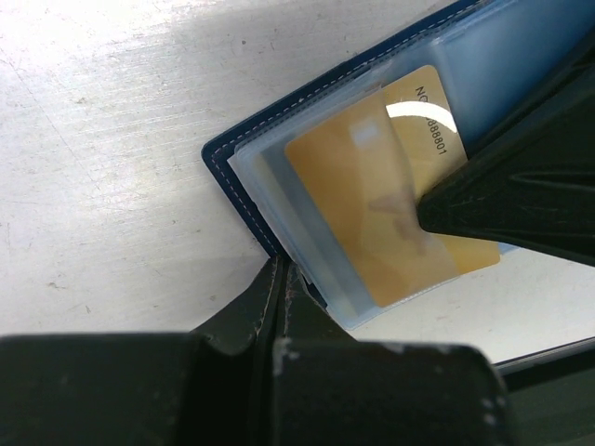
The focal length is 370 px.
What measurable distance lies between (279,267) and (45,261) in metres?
0.086

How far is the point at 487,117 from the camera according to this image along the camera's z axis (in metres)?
0.125

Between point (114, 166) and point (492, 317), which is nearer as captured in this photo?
point (114, 166)

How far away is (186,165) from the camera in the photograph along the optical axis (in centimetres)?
12.7

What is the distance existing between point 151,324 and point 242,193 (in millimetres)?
71

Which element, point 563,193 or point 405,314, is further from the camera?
point 405,314

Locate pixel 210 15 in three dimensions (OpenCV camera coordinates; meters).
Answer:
(-0.025, -0.063, 0.108)

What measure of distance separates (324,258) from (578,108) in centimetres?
8.9

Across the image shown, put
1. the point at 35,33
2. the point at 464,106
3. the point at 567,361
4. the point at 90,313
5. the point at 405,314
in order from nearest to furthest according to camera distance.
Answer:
the point at 35,33
the point at 464,106
the point at 90,313
the point at 405,314
the point at 567,361

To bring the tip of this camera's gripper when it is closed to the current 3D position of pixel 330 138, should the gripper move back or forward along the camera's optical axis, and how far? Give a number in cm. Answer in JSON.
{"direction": "back", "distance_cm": 2.9}

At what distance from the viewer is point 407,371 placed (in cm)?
3.2

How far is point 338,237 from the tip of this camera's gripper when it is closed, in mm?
28

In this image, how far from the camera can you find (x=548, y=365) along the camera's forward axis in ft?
0.722

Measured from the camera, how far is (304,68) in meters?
0.119

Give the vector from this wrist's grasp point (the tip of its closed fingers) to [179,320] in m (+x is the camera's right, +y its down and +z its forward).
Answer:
(-0.044, 0.022, 0.006)

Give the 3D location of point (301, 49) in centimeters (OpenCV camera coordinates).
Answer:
(0.2, -5.7, 11.6)

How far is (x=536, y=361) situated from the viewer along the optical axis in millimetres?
216

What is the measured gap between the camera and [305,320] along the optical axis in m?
0.086

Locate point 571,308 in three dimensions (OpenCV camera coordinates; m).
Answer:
(0.149, 0.044, 0.196)

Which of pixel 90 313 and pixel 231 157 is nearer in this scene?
pixel 231 157

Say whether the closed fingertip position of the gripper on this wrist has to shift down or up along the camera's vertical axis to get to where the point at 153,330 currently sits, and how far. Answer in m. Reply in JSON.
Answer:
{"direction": "down", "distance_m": 0.027}

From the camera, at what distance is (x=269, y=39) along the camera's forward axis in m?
0.113

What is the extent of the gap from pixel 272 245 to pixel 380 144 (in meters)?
0.056

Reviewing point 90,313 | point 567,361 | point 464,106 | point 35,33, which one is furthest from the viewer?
point 567,361

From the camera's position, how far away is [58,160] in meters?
0.118

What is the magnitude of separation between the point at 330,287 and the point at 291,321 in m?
0.065
